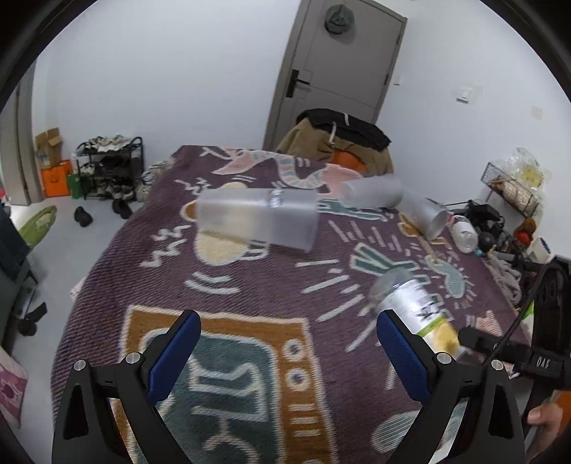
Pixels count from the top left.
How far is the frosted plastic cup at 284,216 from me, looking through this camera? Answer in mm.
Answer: approx. 257 mm
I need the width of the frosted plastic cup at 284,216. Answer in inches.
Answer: approx. 2.6 in
